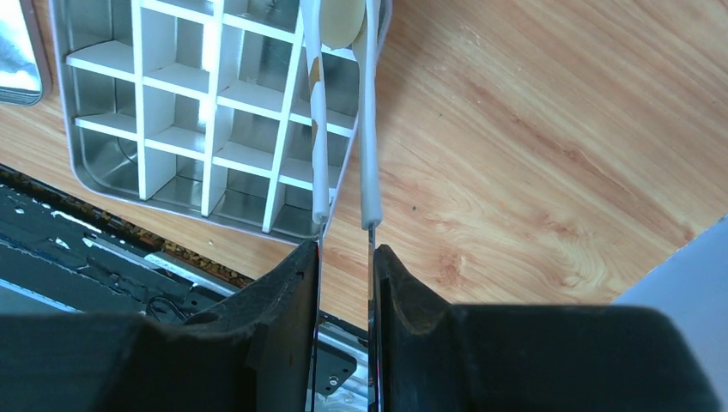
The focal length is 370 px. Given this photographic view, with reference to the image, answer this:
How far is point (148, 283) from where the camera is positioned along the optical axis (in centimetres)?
37.7

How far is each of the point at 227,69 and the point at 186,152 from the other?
6.1cm

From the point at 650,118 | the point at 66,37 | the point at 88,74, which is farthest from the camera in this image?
the point at 650,118

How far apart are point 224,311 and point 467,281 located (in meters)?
0.312

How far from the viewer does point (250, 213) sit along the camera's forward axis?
0.287 meters

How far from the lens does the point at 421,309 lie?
0.079 meters

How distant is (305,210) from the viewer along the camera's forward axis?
0.294 m

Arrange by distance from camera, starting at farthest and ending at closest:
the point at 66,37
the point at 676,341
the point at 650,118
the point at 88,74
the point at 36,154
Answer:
the point at 36,154 → the point at 650,118 → the point at 88,74 → the point at 66,37 → the point at 676,341

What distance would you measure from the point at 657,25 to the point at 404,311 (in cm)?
28.8

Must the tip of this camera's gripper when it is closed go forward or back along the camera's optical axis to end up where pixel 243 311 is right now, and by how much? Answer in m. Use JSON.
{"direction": "back", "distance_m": 0.071}

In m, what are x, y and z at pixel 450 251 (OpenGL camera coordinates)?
(0.083, -0.044, -0.340)

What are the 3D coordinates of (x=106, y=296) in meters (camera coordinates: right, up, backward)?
(-0.266, -0.097, -0.381)

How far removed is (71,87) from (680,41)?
401 mm

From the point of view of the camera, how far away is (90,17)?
0.230 m

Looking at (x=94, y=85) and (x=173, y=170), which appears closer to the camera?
(x=94, y=85)

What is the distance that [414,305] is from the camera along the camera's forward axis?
0.082m

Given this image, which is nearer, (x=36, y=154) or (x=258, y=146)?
(x=258, y=146)

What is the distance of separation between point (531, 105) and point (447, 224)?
0.117 m

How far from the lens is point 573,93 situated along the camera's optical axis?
10.50 inches

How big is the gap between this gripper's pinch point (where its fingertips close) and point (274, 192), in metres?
0.121

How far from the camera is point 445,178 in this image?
305 millimetres

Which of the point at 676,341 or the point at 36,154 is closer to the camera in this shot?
the point at 676,341

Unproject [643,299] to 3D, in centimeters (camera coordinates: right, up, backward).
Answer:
(29.0, -9.8, -37.3)

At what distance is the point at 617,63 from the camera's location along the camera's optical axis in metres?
0.256

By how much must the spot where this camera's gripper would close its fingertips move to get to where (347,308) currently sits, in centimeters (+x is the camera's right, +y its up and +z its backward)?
(-0.8, -9.0, -23.1)

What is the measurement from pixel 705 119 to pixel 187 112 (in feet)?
1.267

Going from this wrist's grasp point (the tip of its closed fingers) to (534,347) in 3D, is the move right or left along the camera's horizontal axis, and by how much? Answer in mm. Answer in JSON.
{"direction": "right", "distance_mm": 21}
